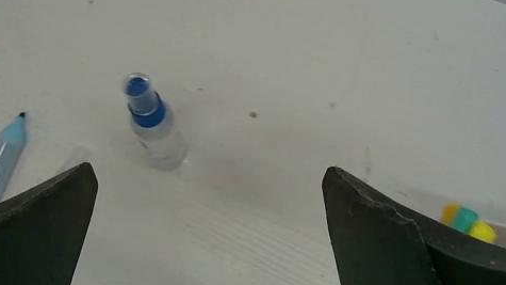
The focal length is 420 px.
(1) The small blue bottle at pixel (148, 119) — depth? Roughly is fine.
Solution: 11 in
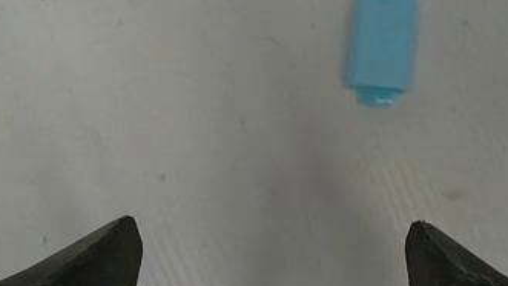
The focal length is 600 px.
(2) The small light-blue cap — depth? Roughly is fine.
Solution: 9 in
